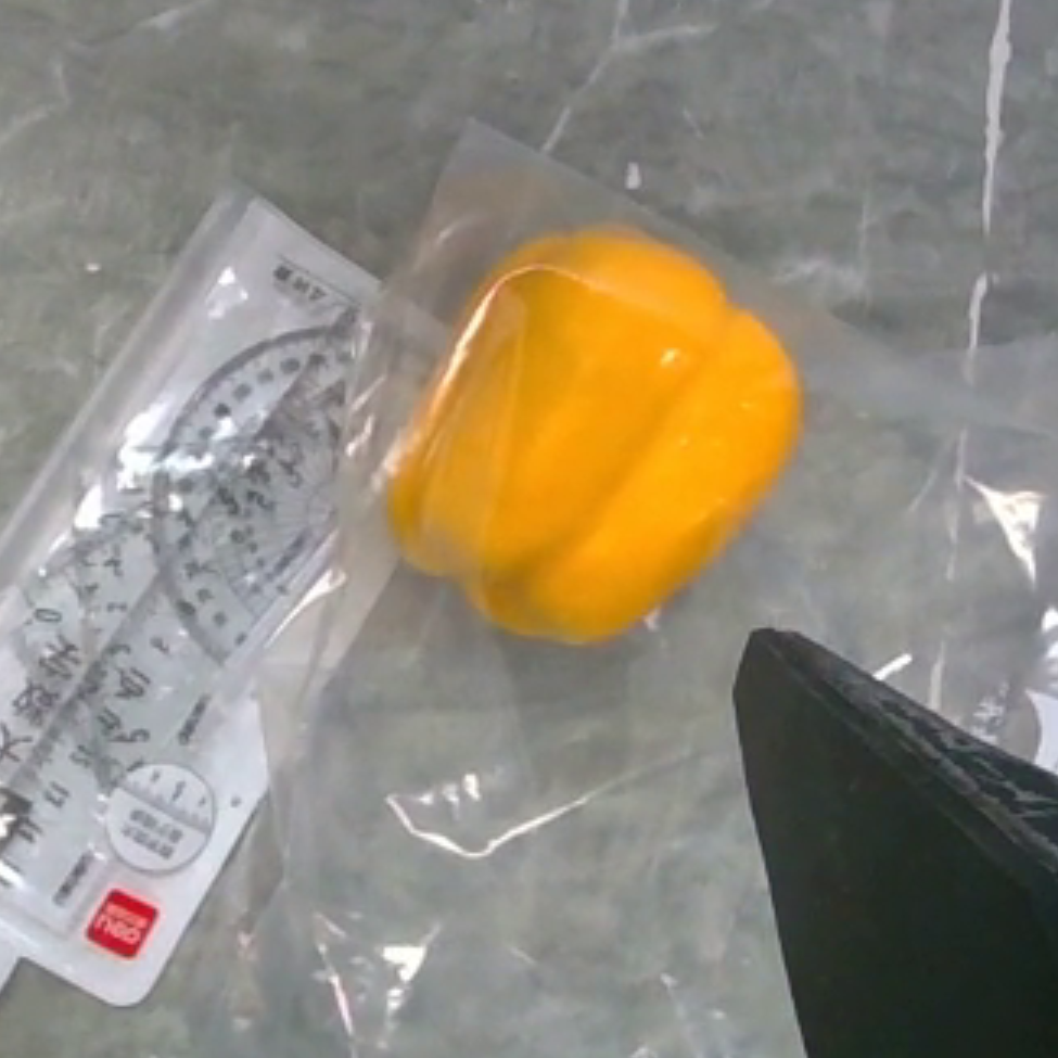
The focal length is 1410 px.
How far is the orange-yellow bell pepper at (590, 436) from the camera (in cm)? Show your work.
Actual size: about 8.3 cm
Edges: (474, 601), (707, 271)
Apparent size = sqrt((707 - 474)^2 + (601 - 271)^2) = 404 px
Distance from the camera = focal length * actual size / apparent size = 1410 * 8.3 / 404 = 29.0 cm
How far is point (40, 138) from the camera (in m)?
0.329
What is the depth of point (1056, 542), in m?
0.374
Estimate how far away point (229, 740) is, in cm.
32.4
